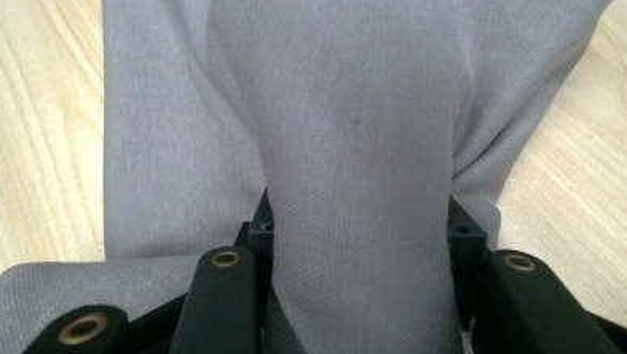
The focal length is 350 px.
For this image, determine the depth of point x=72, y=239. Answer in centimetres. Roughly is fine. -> 12 cm
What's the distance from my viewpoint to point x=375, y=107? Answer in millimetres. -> 78 mm
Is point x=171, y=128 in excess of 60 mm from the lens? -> yes
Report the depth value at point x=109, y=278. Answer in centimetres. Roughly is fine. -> 8 cm
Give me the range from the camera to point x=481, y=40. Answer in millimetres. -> 100 mm
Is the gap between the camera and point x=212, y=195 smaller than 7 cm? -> no
